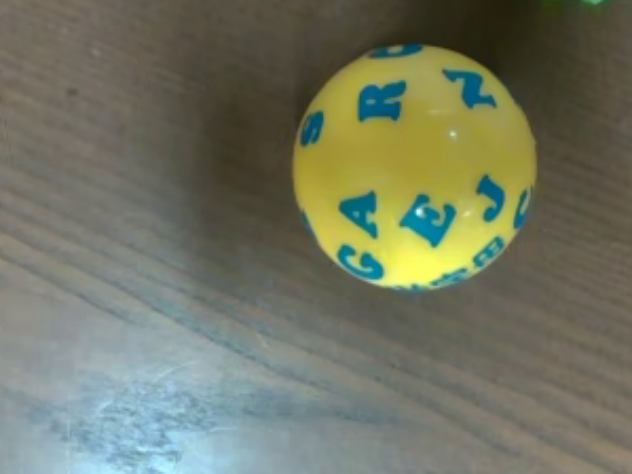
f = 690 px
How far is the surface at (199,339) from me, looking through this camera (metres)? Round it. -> 0.22 m
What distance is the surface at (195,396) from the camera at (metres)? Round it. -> 0.22 m
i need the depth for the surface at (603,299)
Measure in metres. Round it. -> 0.23 m
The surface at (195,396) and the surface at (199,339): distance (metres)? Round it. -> 0.02 m
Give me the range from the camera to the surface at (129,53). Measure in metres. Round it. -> 0.22 m
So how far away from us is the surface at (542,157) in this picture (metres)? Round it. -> 0.23 m
